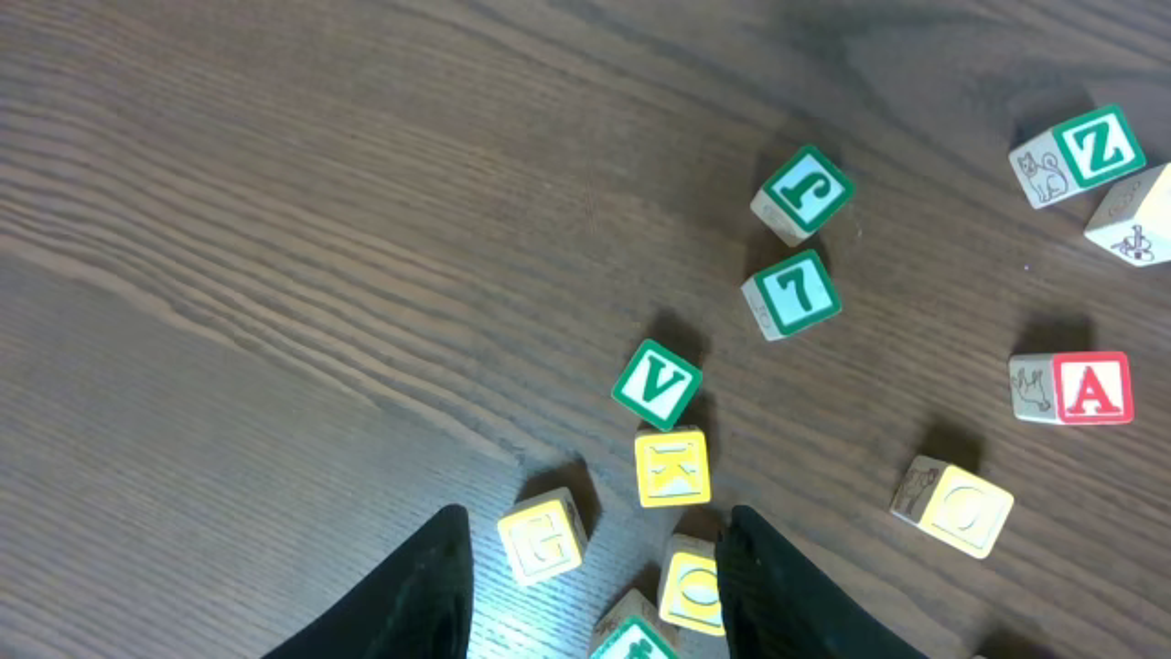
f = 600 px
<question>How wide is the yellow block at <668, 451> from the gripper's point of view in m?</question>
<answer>approximately 0.030 metres</answer>
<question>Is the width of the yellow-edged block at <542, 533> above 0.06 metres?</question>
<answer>nope</answer>
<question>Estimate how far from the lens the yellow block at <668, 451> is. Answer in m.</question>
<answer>approximately 0.255 metres</answer>
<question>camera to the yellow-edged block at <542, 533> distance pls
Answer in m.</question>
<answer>approximately 0.257 metres</answer>
